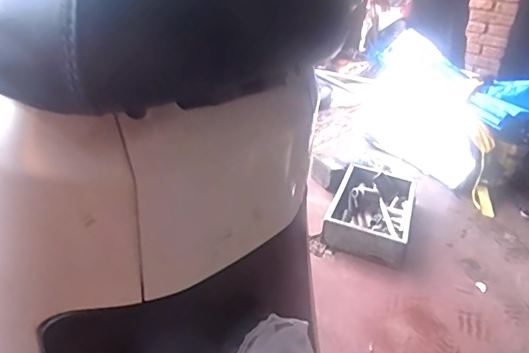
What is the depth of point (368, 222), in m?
1.260
